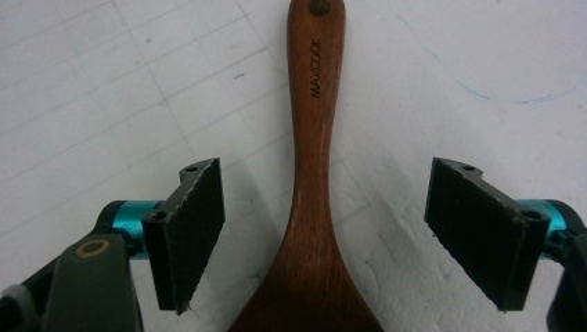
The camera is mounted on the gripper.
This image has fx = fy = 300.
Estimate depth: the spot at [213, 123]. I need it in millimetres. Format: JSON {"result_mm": 119}
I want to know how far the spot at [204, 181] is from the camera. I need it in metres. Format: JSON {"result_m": 0.079}
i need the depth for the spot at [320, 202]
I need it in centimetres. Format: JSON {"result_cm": 8.7}
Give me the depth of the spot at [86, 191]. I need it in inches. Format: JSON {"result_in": 4.4}
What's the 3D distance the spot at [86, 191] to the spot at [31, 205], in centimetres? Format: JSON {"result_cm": 2.1}
